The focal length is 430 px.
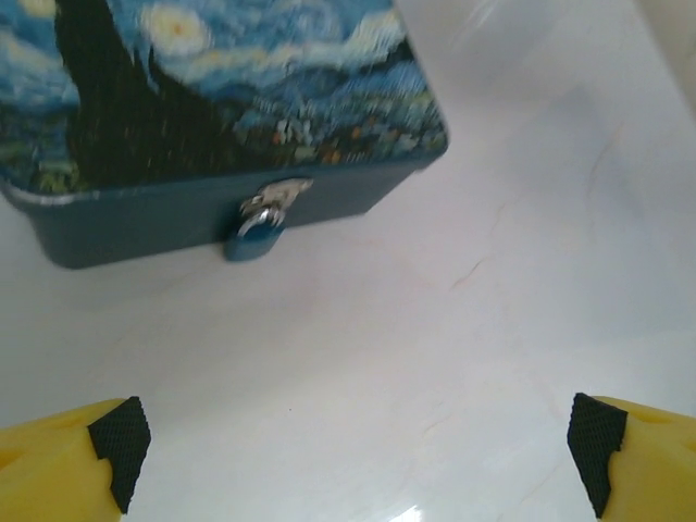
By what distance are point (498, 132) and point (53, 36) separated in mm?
303

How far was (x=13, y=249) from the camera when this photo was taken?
6.80 inches

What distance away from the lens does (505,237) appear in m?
0.310

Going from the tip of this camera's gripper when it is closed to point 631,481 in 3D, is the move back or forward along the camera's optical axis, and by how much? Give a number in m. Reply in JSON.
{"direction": "back", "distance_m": 0.019}

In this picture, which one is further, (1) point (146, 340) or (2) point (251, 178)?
(1) point (146, 340)

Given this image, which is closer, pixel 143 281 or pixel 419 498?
pixel 143 281

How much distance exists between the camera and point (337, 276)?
237 mm

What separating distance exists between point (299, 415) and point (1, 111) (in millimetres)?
162

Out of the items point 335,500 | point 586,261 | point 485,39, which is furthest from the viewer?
point 485,39

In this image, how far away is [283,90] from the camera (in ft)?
0.544

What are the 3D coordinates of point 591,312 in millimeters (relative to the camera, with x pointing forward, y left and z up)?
(328, -188, -40)

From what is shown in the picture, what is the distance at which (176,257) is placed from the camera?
20.1cm

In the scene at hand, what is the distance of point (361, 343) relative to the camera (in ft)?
0.759

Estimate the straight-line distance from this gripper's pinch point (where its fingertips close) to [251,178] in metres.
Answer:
0.092

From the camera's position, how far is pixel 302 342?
0.710 feet

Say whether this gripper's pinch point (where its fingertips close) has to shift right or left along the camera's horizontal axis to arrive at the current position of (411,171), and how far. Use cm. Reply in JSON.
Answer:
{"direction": "right", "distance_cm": 2.8}

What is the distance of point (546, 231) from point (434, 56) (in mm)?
164

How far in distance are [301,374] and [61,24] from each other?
167 millimetres

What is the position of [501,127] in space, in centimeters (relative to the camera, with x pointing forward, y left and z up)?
(34.9, -12.6, 10.9)

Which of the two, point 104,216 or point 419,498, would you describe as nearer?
point 104,216

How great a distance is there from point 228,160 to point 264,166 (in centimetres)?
1.3

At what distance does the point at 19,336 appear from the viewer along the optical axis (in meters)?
0.165

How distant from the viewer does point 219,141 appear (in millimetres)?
147

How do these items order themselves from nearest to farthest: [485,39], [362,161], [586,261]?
1. [362,161]
2. [586,261]
3. [485,39]

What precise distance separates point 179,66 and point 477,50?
0.986 ft

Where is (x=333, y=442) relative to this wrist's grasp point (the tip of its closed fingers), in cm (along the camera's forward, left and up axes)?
(11.4, 0.9, -5.3)

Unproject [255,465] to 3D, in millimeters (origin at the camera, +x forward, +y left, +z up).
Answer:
(188, 42, -91)
